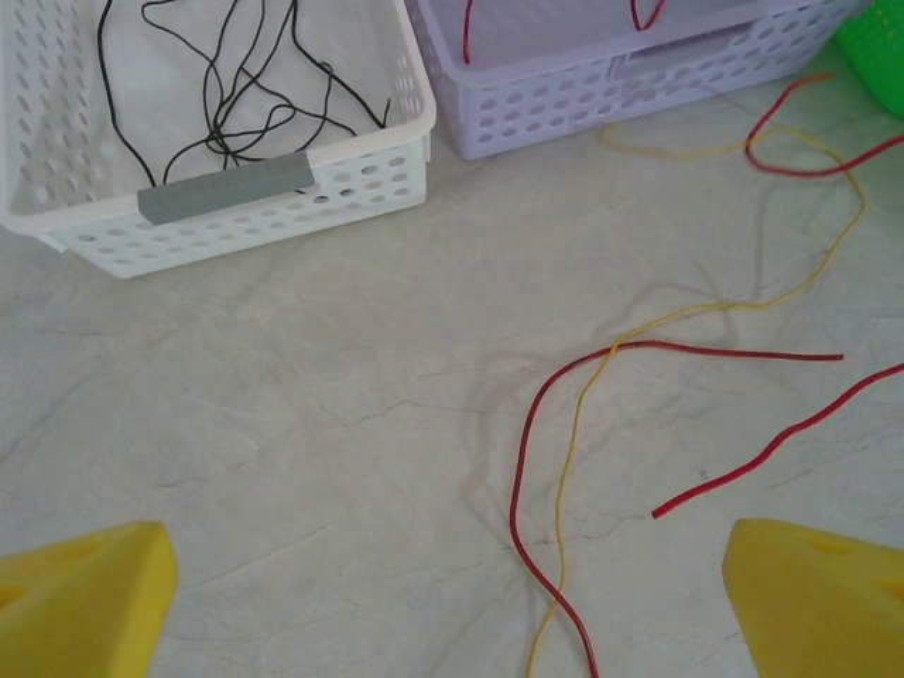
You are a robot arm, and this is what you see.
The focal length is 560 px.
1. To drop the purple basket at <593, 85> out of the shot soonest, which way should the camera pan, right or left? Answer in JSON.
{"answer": "left"}
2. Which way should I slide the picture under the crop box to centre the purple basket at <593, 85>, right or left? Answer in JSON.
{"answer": "left"}
